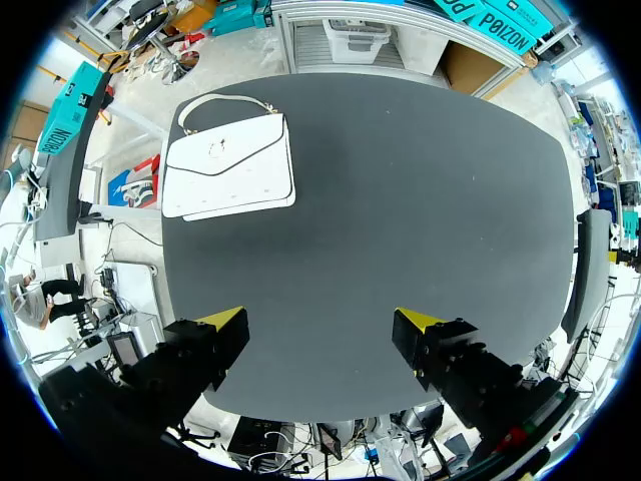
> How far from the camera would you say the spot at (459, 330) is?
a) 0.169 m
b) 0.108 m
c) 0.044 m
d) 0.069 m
d
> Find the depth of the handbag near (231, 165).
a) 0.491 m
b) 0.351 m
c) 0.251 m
c
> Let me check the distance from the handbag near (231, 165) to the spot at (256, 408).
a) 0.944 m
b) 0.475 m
b
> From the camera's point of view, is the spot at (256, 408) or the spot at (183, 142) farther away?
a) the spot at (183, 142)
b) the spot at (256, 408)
b
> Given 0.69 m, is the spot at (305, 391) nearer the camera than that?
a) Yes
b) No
a
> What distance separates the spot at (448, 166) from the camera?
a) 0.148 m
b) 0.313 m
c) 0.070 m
b
